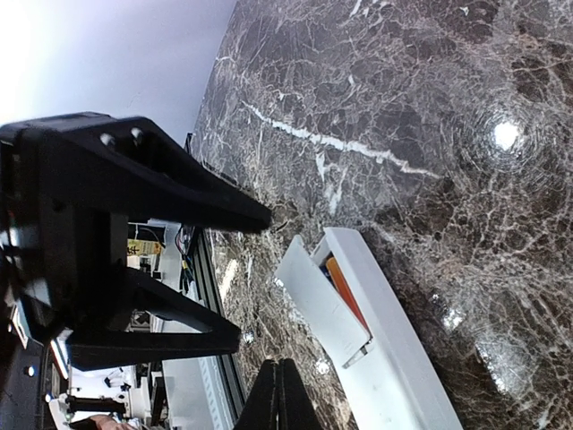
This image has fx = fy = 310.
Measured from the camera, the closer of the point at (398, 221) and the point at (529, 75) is the point at (529, 75).
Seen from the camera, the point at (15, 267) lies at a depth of 3 inches.
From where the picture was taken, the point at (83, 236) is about 5 inches away.
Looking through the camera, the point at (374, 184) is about 6 inches away.
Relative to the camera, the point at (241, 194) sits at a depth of 4 inches.
